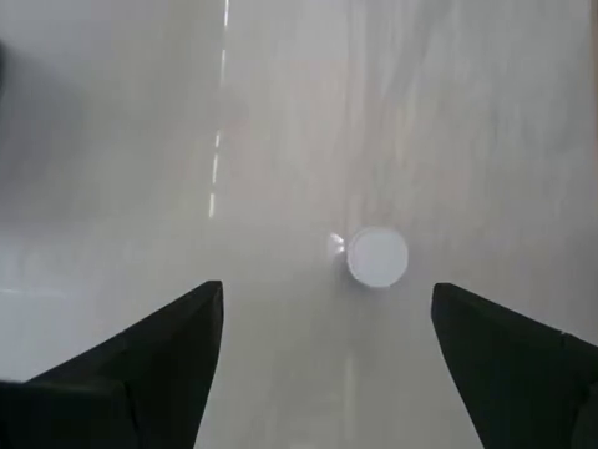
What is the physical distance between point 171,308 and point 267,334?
160 millimetres

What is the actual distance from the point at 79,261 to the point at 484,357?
238mm

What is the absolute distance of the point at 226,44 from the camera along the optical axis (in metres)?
0.263

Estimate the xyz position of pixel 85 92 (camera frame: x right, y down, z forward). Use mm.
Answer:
(-138, -85, 258)

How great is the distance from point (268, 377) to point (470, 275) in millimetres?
135

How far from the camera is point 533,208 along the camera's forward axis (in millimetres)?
249

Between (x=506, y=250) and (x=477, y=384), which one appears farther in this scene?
(x=506, y=250)

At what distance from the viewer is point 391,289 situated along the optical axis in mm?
243

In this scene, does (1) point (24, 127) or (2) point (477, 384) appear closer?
(2) point (477, 384)

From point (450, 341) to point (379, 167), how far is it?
0.553 ft

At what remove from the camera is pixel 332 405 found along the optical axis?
234 millimetres

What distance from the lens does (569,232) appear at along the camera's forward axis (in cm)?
24.7

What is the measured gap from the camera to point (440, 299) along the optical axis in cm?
10.3

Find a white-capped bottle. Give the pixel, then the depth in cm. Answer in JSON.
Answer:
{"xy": [376, 257], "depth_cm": 19.0}

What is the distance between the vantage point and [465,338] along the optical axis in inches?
3.52

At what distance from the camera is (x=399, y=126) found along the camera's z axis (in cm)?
25.6

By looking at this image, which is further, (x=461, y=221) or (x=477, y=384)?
(x=461, y=221)

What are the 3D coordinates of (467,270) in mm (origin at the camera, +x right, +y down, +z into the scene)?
(102, 28, 244)
